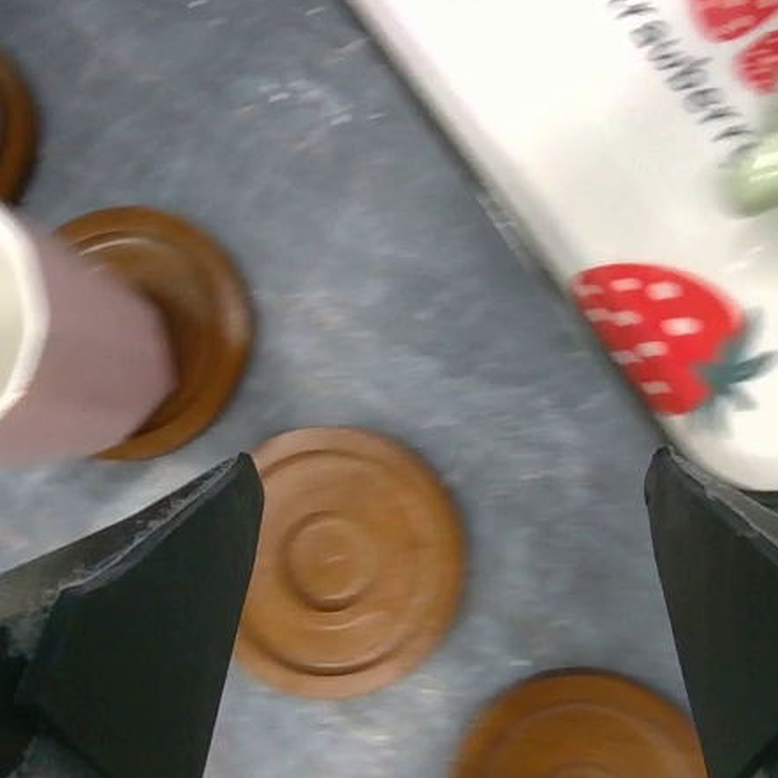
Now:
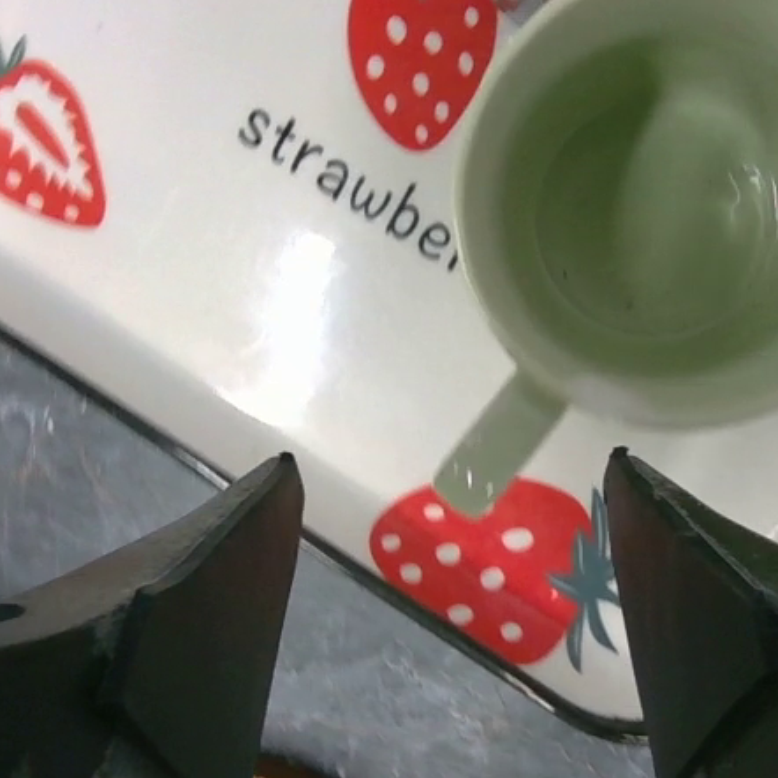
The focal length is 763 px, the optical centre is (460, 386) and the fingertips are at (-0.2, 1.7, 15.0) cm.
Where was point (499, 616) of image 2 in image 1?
[649, 374]
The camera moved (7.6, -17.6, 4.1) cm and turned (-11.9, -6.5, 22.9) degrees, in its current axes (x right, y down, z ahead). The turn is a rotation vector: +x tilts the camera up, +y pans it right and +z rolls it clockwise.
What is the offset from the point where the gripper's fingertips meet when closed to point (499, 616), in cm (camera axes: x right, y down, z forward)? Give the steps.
Same point in image 1: (649, 374)
Lens distortion: small
Corrected for the turn = (649, 374) rotated by (11.9, 6.5, -22.9) degrees = (697, 117)
Shift in y = 117 − 616 = -499 px
Pixels from centre = 117 − 386 = -269 px
Depth = (focal length × move down − pixels from centre × move ahead) ÷ shift = (763 × (-17.6) − (-269) × 4.1) ÷ (-499) = (-13428.8 − (-1102.9)) ÷ (-499) = -12325.9 ÷ (-499) = 24.7 cm
Right of the camera = (x − centre x) × depth ÷ focal length = (499 − 460) × 24.7 ÷ 763 = 1.3 cm
Down from the camera = (y − centre y) × depth ÷ focal length = (616 − 386) × 24.7 ÷ 763 = 7.4 cm
From the fingertips = (right, down, depth) − fingertips = (1.3, 7.4, 24.7) − (-0.2, 1.7, 15.0) = (1.5, 5.7, 9.7) cm
Is that point where the fingertips would close? no
